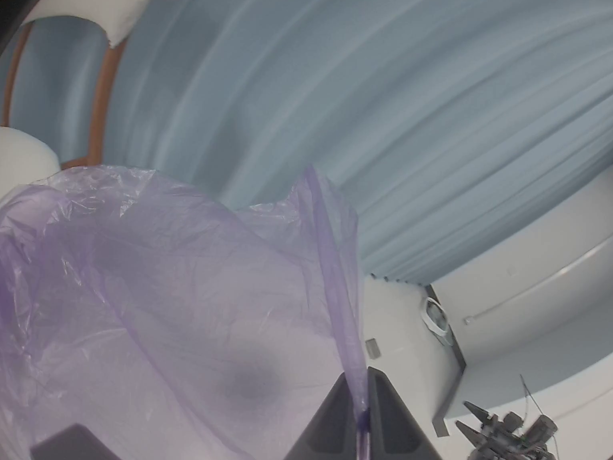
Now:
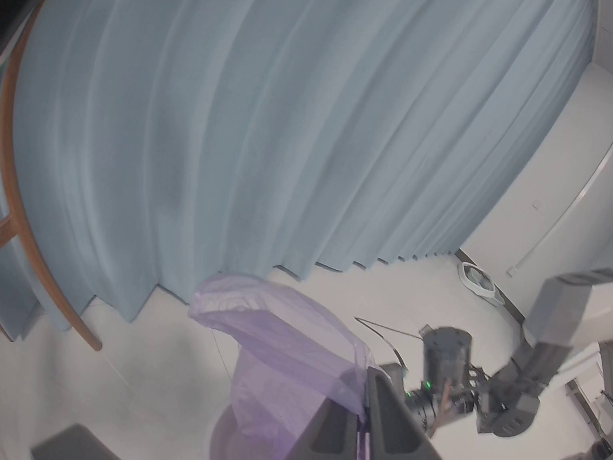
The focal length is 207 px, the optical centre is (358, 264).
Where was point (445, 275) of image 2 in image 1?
[409, 302]
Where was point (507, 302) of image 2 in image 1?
[455, 345]
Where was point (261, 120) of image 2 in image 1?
[300, 149]
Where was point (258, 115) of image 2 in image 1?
[299, 145]
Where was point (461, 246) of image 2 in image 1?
[432, 283]
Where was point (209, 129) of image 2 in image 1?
[263, 152]
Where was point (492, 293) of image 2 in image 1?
[443, 333]
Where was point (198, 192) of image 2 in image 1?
[238, 188]
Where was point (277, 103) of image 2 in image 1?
[316, 143]
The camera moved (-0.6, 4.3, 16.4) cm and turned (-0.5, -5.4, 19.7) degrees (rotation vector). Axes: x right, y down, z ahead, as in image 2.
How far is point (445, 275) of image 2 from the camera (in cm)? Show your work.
Same point in image 1: (409, 302)
Lens distortion: small
Without the rotation = (409, 302) rotated by (0.5, 5.4, -19.7) degrees = (440, 278)
Parallax in x = 440 - 445 = -5 px, too small to triangulate
Depth ≈ 159.4 cm
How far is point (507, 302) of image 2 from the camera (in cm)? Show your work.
Same point in image 1: (455, 345)
Lens distortion: too large to triangulate
Depth ≈ 182.5 cm
